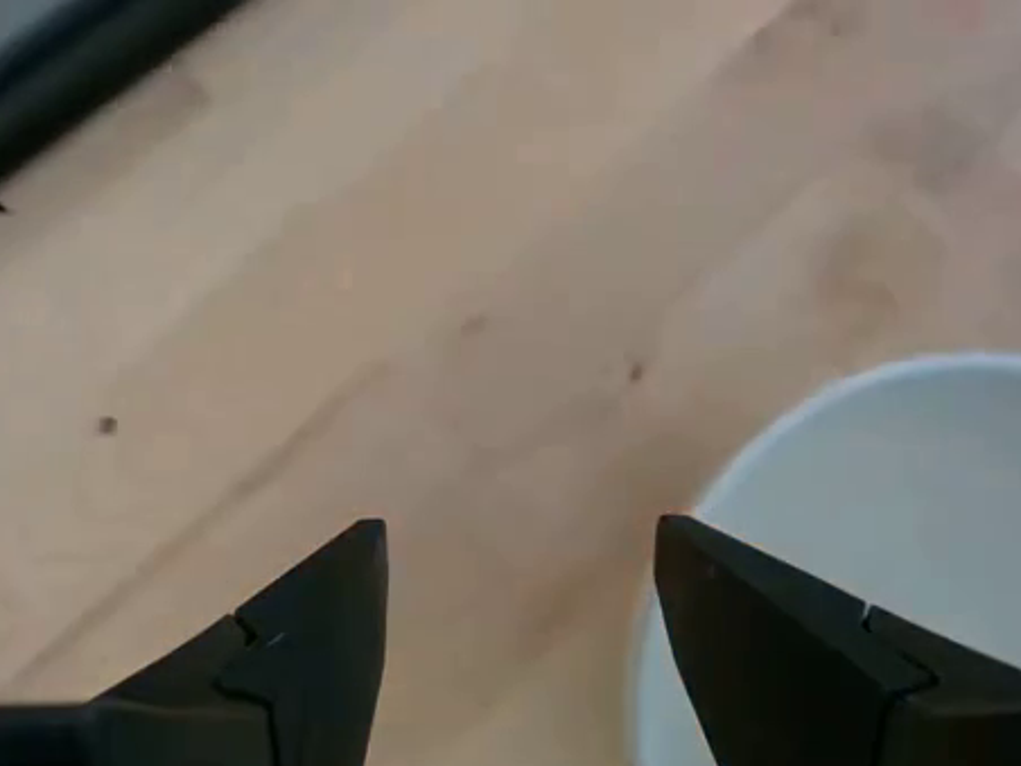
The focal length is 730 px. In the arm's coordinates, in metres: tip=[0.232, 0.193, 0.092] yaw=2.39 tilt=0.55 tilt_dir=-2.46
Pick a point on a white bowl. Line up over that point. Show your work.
White bowl: pixel (972, 529)
Where the gripper would land: (458, 549)
Offset right in the image ≈ 0.135 m
Offset up in the image ≈ 0.004 m
Image right, in the arm's axes = (cos(yaw), sin(yaw)) = (cos(2.39), sin(2.39)) = (-0.731, 0.683)
Image up, in the arm's axes = (-sin(yaw), cos(yaw)) = (-0.683, -0.731)
Move = offset right × image right + offset up × image up = 0.135 × (-0.731, 0.683) + 0.004 × (-0.683, -0.731) = (-0.101, 0.089) m
Target = tip + move = (0.232, 0.193) + (-0.101, 0.089) = (0.131, 0.282) m
Distance to move = √((-0.101)² + 0.089²) = 0.135 m
Lined up before the move (within 0.02 m)? 0.135 ≥ 0.02, so no
